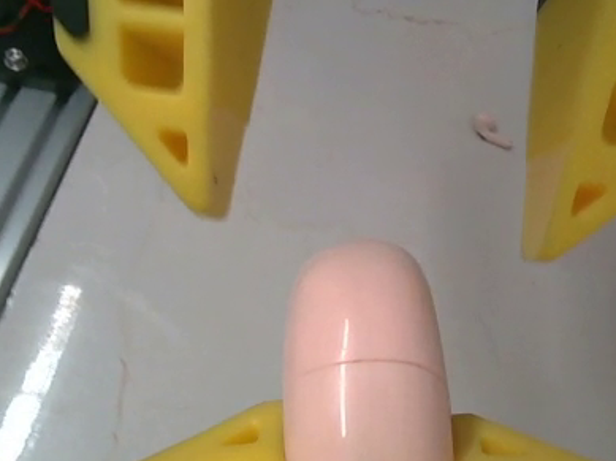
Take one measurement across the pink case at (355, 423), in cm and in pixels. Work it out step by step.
True size ≈ 2.0 cm
Edge pixels: (283, 428), (451, 417)
Apparent size = √((451 - 283)² + (428 - 417)²) = 168 px
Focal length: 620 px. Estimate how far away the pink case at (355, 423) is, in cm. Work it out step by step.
Depth = focal length × true size / apparent size = 620 × 2.0 / 168 = 7.4 cm
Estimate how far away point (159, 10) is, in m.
0.097
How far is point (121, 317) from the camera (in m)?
0.315
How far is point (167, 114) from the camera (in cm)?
10.2
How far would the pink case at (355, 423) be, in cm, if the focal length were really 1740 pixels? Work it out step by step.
Depth = focal length × true size / apparent size = 1740 × 2.0 / 168 = 20.7 cm
